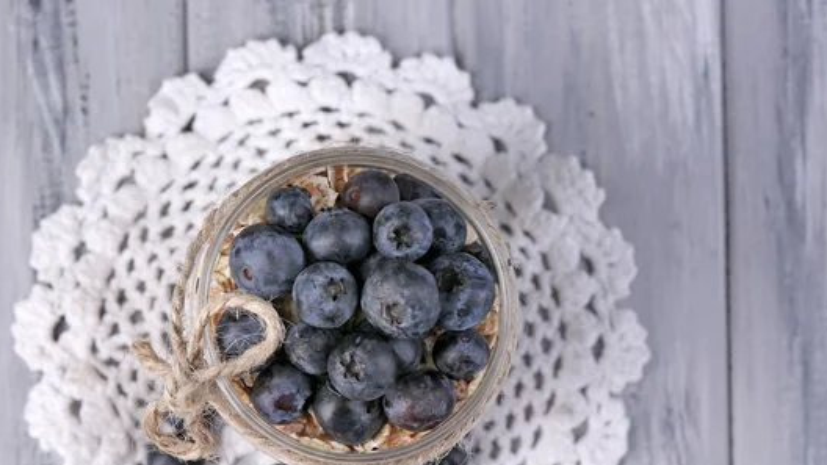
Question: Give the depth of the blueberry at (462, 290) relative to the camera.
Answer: 11.9 inches

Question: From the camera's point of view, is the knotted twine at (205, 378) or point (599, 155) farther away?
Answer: point (599, 155)

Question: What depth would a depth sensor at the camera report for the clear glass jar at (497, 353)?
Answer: 12.7 inches

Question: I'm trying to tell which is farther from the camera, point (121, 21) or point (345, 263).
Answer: point (121, 21)

